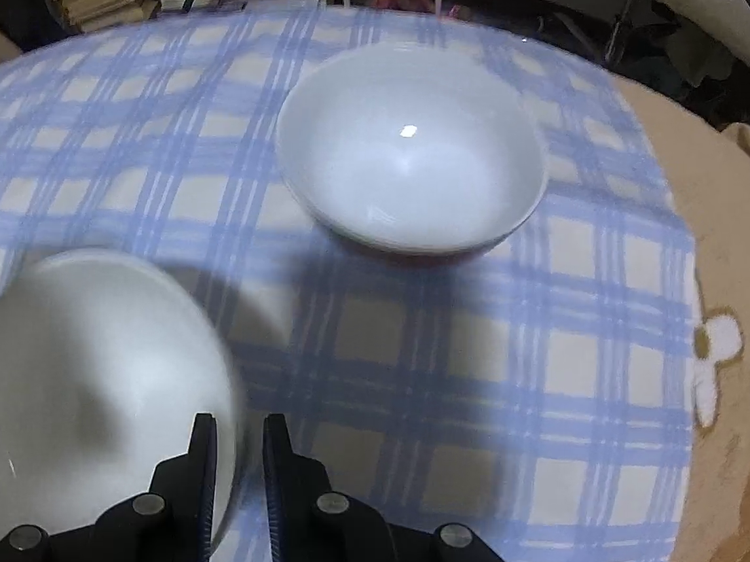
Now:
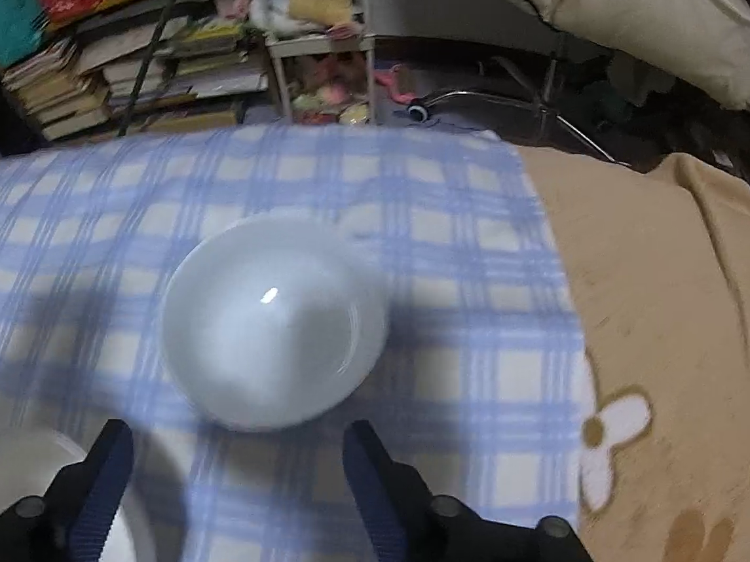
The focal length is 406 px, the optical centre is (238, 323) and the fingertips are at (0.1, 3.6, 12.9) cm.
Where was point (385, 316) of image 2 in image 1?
[546, 165]
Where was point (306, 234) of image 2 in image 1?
[442, 70]
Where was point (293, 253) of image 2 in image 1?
[431, 93]
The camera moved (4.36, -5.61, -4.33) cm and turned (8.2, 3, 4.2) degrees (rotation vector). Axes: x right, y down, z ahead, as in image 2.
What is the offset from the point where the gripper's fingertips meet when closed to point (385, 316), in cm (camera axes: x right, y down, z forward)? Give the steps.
In image 1: (546, 165)
Lens distortion: too large to triangulate
Depth by eye ≈ 17.5 cm
Right of the camera ≈ 6.7 cm
Down from the camera ≈ -0.3 cm
Offset = (right, down, depth) - fingertips = (6.7, -0.3, 17.5) - (0.1, 3.6, 12.9) = (6.6, -3.9, 4.6) cm
Between the fingers? no
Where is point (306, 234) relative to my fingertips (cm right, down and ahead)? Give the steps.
In image 1: (442, 70)
Lens distortion: too large to triangulate
Depth by eye ≈ 20.8 cm
Right of the camera ≈ 3.6 cm
Down from the camera ≈ -4.7 cm
Offset = (right, down, depth) - fingertips = (3.6, -4.7, 20.8) - (0.1, 3.6, 12.9) = (3.5, -8.3, 7.9) cm
Between the fingers? no
